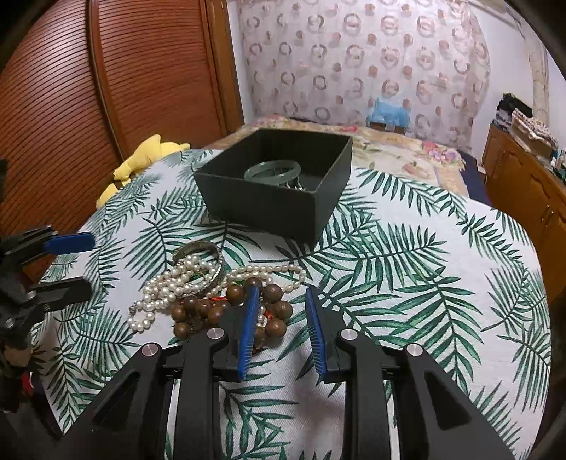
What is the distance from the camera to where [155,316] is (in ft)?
0.51

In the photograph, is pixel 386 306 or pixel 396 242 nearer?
pixel 386 306

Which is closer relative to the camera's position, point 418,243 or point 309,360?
point 309,360

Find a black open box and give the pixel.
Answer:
[279, 184]

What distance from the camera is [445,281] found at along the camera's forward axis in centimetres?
14.6

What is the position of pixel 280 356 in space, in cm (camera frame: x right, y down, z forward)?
(-0.1, 7.8, 12.9)

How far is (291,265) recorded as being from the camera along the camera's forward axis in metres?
0.17

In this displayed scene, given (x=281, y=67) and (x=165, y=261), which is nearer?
(x=165, y=261)

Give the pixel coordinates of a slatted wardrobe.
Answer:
(124, 78)

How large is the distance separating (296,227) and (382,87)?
195.5cm

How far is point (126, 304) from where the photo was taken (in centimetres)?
16.5

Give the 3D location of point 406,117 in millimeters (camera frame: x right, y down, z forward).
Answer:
(1047, -1020, 1403)

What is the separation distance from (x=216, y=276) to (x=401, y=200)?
21.2cm

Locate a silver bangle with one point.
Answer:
[202,264]

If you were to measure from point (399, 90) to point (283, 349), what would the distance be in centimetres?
205.0

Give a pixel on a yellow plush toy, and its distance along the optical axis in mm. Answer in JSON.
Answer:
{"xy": [142, 159], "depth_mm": 579}

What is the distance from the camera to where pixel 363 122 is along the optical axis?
1.69 m

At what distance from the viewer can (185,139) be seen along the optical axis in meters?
1.03

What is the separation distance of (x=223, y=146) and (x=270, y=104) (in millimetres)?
1297

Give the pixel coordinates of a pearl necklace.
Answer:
[170, 280]

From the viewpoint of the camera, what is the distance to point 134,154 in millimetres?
576

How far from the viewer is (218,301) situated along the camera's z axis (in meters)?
0.15
